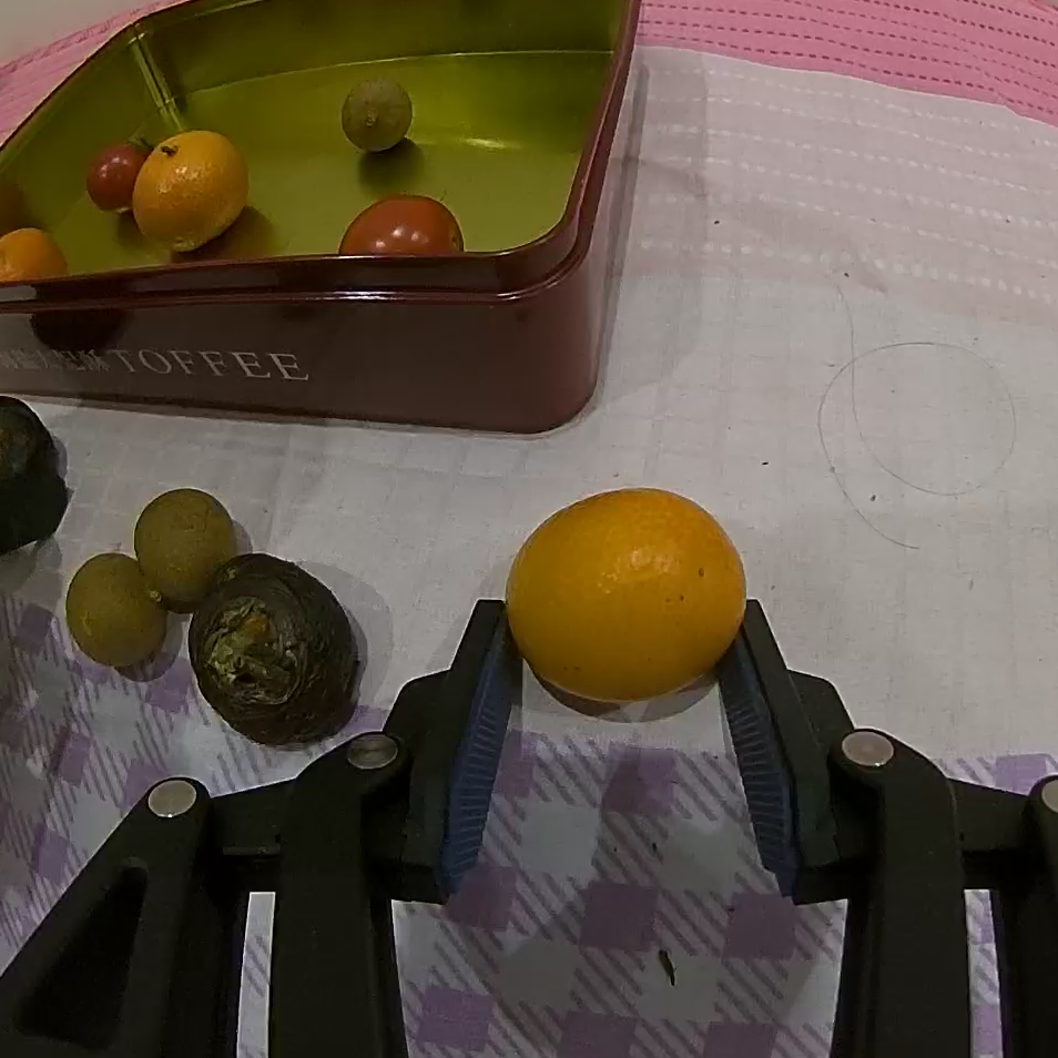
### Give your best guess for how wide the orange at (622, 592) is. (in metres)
~0.038 meters

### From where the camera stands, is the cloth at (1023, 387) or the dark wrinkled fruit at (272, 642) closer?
The dark wrinkled fruit

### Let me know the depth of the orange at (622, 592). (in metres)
~0.097 meters

